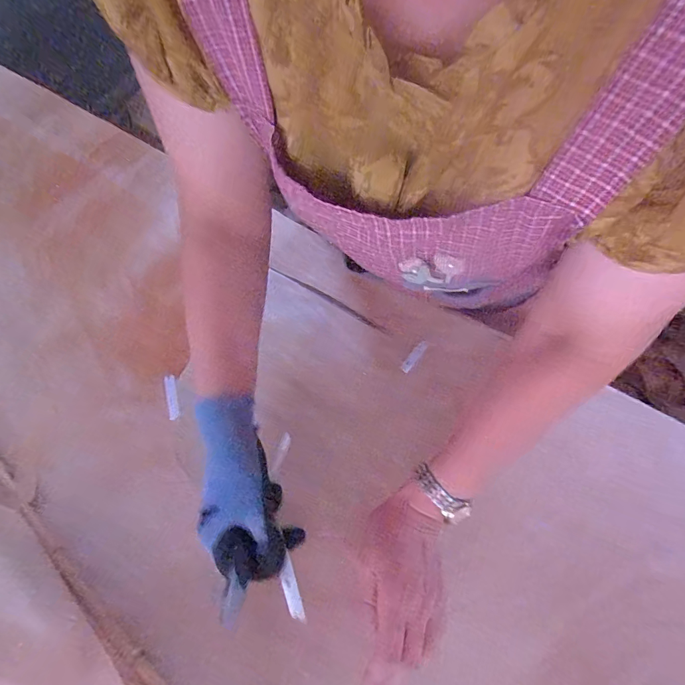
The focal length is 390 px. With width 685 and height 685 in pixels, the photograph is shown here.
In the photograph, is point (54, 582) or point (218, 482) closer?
point (218, 482)

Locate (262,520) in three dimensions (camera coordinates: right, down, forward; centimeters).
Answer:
(-7.4, 16.5, 36.5)

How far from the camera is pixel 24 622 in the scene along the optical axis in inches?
15.74

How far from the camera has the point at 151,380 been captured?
1.718ft

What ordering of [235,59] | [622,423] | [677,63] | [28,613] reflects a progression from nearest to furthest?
[677,63]
[235,59]
[28,613]
[622,423]

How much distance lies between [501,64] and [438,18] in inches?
1.31

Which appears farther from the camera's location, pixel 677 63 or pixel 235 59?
pixel 235 59

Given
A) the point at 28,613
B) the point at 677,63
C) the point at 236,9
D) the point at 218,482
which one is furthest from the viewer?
the point at 28,613

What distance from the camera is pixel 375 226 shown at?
0.819 feet

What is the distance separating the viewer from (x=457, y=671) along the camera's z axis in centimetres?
40.2

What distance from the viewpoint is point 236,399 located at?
0.396m

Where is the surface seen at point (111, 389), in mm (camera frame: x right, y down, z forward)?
(-308, 62, 524)

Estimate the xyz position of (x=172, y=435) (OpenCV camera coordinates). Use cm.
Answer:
(-21.6, 11.9, 50.3)

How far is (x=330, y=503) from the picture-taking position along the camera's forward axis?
468 millimetres

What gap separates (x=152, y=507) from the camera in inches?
18.57

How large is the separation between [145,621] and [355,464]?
0.907 feet

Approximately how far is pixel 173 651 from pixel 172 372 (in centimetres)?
31.1

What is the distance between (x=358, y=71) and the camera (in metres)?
0.200

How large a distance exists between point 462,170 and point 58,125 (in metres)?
0.857

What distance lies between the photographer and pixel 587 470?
1.583 feet

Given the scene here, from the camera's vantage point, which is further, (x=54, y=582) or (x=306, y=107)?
(x=54, y=582)

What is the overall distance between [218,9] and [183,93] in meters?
0.067

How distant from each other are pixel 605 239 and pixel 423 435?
320 mm
